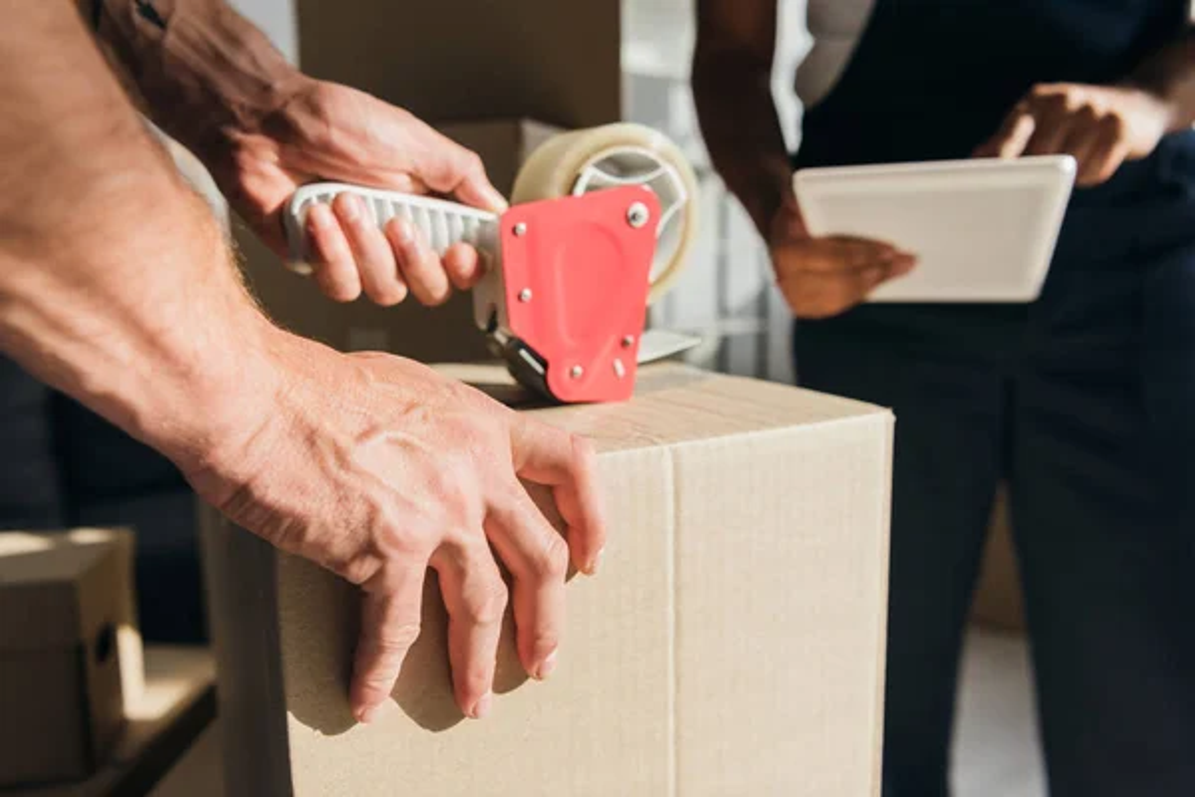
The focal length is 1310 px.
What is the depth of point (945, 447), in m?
0.905
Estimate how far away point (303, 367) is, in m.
0.535
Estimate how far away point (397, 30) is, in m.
0.987
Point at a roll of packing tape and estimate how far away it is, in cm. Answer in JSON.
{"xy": [618, 170], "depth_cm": 76.0}
